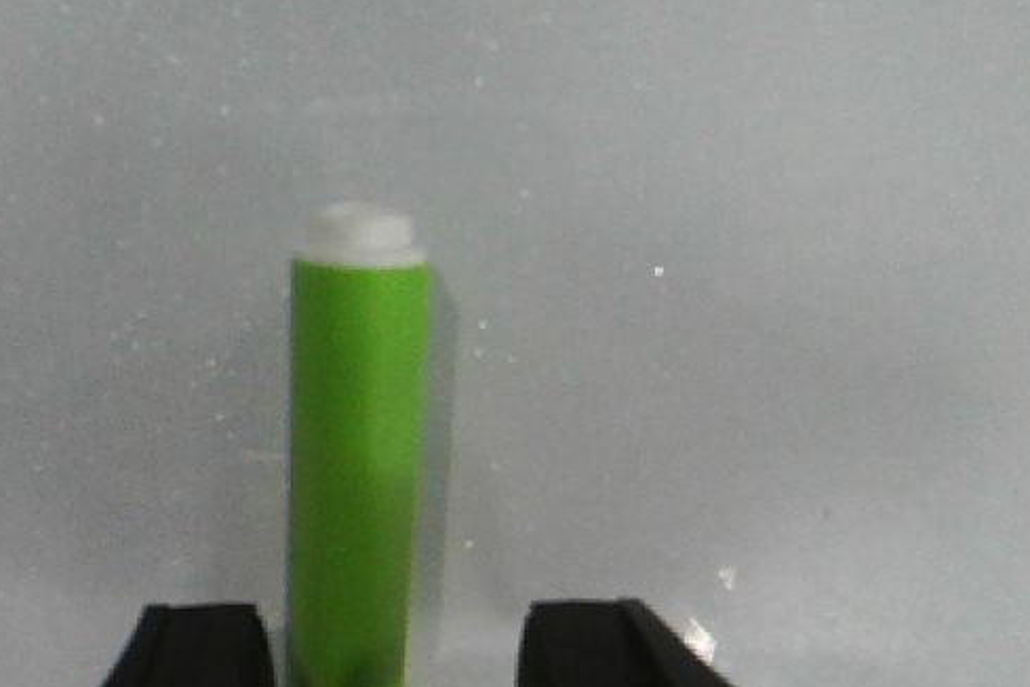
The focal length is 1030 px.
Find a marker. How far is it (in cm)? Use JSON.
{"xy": [361, 277], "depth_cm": 11.3}
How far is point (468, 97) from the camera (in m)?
0.124
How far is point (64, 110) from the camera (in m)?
0.128
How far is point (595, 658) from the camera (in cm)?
10.2
